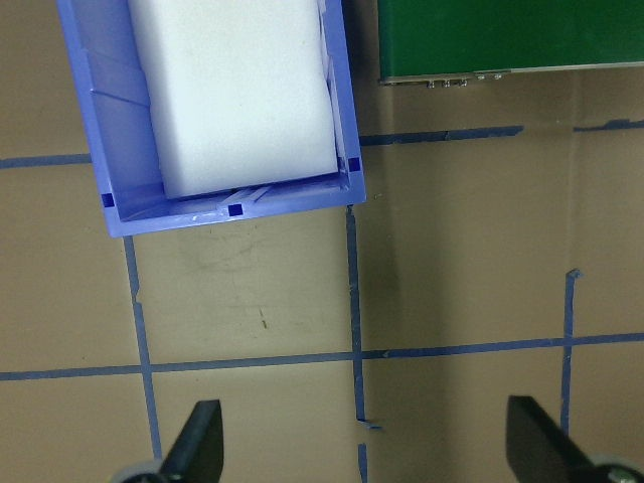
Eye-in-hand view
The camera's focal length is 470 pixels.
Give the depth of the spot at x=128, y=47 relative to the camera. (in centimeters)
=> 42.7
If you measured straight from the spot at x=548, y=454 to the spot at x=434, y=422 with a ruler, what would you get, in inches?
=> 19.2
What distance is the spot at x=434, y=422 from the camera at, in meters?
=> 0.564
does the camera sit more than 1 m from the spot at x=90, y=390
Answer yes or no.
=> No
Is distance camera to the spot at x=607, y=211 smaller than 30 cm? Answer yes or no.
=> No
